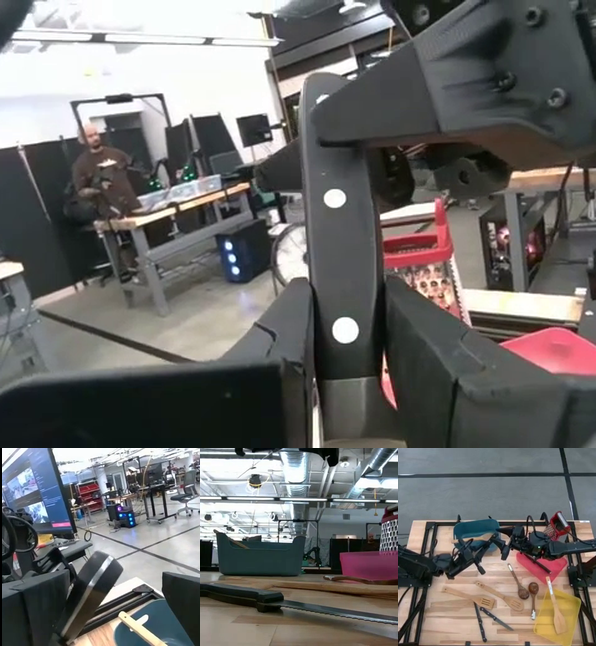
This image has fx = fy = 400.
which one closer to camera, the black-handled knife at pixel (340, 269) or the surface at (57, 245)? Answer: The black-handled knife at pixel (340, 269)
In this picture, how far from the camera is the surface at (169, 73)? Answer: 4.79 metres
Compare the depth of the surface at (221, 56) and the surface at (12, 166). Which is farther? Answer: The surface at (221, 56)
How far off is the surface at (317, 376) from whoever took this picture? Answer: 0.06 metres
